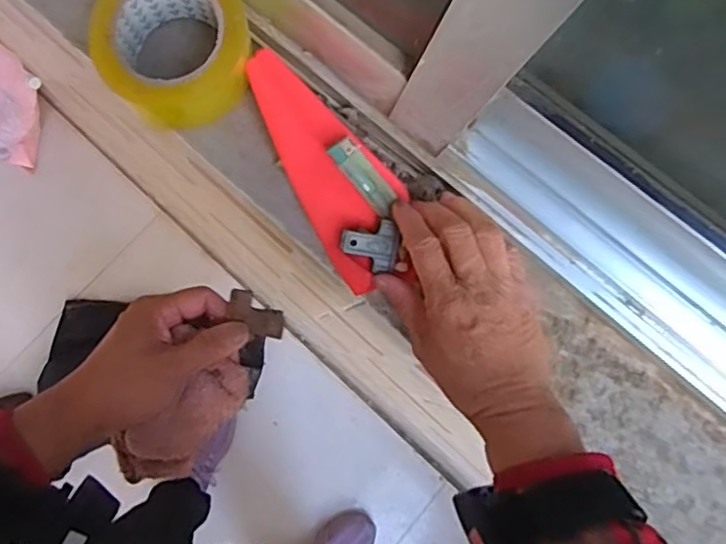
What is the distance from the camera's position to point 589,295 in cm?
46.3

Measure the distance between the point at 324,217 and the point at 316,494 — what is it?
983 mm

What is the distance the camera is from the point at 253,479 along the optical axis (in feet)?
4.178

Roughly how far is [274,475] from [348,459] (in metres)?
0.154

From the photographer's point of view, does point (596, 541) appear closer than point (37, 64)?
Yes

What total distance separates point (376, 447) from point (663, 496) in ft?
2.988

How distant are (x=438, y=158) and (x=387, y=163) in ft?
0.119

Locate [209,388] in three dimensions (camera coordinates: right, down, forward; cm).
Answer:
(-10.5, 7.7, 41.1)

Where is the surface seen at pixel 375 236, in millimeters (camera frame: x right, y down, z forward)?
(6, -27, 440)

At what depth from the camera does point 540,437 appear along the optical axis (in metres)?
0.390

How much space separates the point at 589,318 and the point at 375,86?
22.3cm

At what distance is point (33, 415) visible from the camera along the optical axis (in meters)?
0.351

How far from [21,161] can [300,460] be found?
2.937 feet

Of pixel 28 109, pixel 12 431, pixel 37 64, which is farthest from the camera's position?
pixel 28 109

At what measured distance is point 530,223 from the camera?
45.2 centimetres

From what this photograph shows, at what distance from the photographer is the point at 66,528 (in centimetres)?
35.7

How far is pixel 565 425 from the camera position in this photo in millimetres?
396

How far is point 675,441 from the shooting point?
1.565ft

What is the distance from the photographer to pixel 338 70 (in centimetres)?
42.5

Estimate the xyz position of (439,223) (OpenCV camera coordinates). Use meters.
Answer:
(0.047, -0.035, 0.424)

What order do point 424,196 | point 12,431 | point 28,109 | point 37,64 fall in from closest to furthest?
point 12,431 → point 424,196 → point 37,64 → point 28,109

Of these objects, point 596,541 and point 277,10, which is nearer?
point 596,541

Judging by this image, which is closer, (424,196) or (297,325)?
(424,196)
